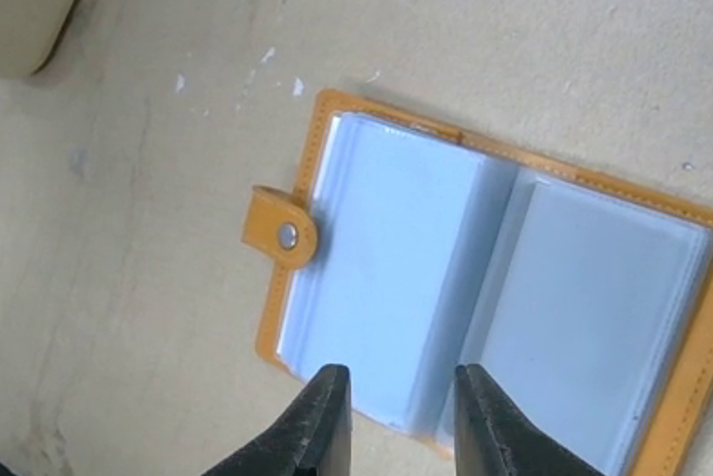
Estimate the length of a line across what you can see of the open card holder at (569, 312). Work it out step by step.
Real size ≈ 9.7 cm
Opposite edges: (440, 443), (533, 153)
Size in the image = √((533 - 440)² + (443 - 153)²) = 305 px
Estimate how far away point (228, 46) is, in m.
0.322
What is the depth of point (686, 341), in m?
0.211
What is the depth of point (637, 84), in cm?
22.3
